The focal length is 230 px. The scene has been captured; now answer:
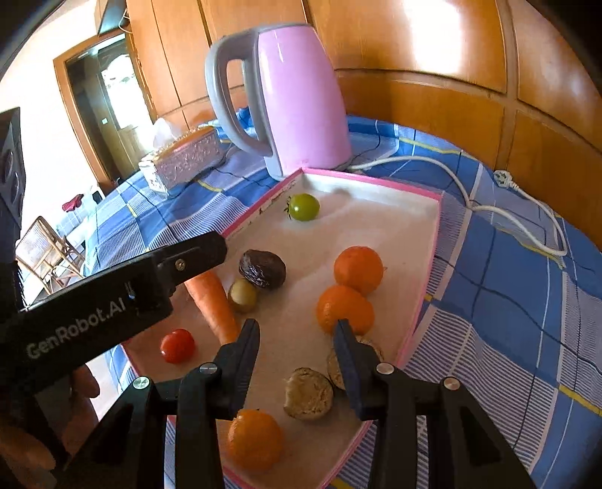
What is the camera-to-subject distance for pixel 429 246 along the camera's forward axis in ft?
0.62

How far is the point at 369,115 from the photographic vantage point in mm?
375

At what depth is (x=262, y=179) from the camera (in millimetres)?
353

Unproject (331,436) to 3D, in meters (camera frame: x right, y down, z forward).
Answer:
(0.022, 0.107, 0.111)

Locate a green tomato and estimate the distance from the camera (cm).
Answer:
(304, 206), 23.7 cm

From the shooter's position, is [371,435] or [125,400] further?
[371,435]

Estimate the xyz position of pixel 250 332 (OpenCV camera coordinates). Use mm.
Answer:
(-21, 33, 102)

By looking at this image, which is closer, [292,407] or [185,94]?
[292,407]

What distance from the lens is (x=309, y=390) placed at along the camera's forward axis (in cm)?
11.4

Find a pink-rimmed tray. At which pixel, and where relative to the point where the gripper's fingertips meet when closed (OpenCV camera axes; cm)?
[376,226], offset (8.2, -7.4, 9.9)

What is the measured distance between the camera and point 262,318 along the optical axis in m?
0.18

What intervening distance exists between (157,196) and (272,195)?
0.33 meters

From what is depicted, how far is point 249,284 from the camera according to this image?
0.588 feet

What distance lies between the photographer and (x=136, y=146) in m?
2.67

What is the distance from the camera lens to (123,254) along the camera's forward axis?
11.67 inches

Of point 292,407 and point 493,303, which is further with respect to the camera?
point 493,303

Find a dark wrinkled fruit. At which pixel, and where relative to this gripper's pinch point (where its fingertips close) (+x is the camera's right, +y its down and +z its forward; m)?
(262, 269), offset (-0.028, -0.031, 0.051)

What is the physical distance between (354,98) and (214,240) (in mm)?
434

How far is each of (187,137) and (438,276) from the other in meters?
0.49

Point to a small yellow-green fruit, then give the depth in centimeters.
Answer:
[243,295], 17.3 centimeters

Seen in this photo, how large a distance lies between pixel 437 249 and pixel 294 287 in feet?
0.47

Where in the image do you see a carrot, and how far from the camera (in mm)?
(212, 305), 164 mm

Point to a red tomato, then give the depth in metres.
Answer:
(177,346), 0.149 metres
